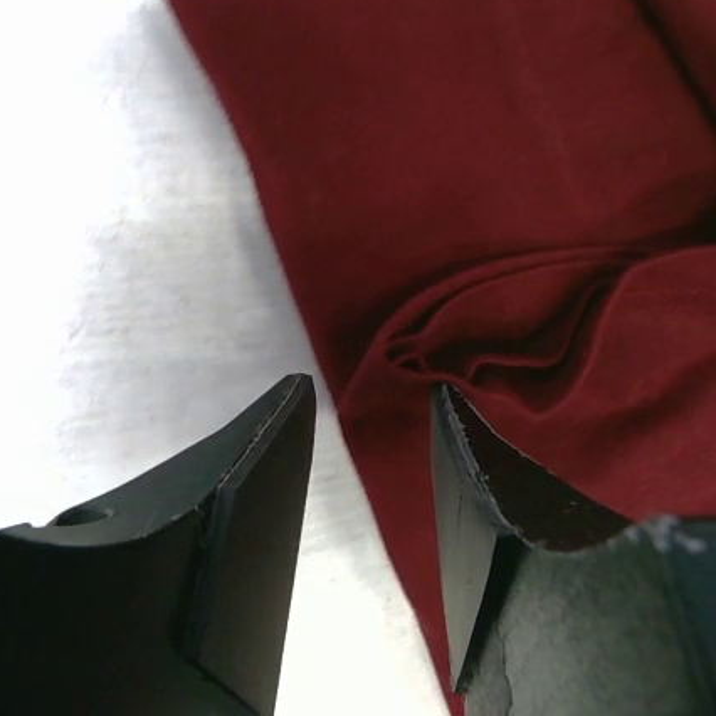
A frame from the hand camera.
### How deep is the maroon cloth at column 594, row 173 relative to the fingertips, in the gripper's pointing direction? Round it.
6 cm

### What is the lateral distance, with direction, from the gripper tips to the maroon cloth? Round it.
right: 6 cm

